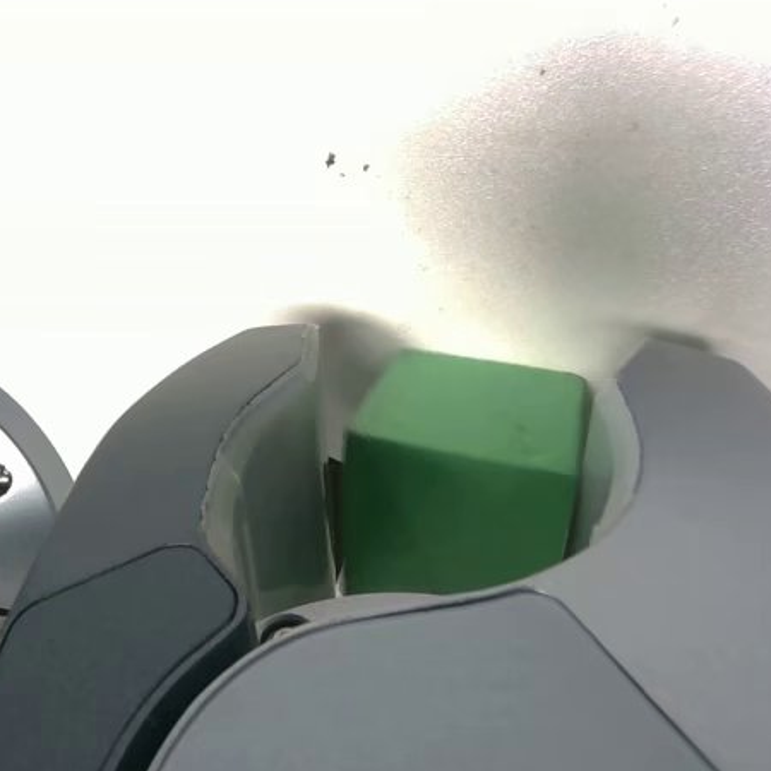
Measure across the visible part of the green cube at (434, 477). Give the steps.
Actual span ≈ 4.0 cm
Edge pixels: (345, 467), (576, 493)
Span in pixels = √((576 - 345)² + (493 - 467)²) = 232 px
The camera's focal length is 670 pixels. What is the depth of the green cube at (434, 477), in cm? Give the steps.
Depth = focal length × actual span / span in pixels = 670 × 4.0 / 232 = 11.6 cm
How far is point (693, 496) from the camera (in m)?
0.070
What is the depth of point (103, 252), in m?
0.172
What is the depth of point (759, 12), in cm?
10.4
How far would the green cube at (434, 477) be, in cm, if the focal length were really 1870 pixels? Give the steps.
Depth = focal length × actual span / span in pixels = 1870 × 4.0 / 232 = 32.2 cm
